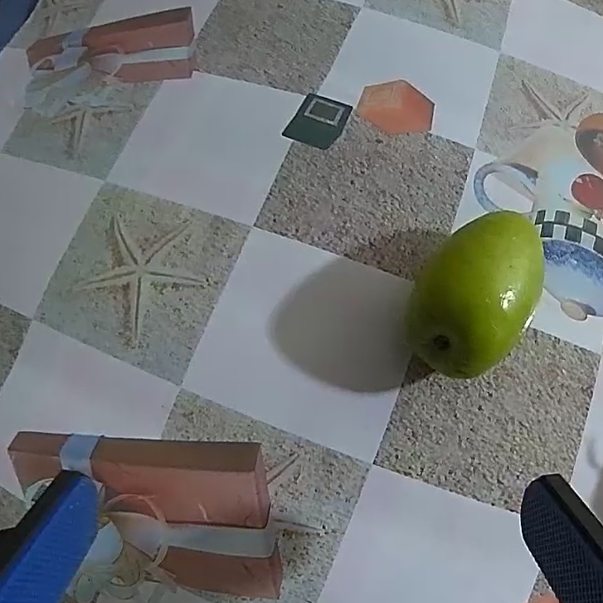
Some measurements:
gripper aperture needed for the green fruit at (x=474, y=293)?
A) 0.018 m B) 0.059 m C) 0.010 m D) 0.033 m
D

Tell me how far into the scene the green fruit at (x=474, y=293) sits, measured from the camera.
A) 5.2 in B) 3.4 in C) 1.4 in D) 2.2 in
A

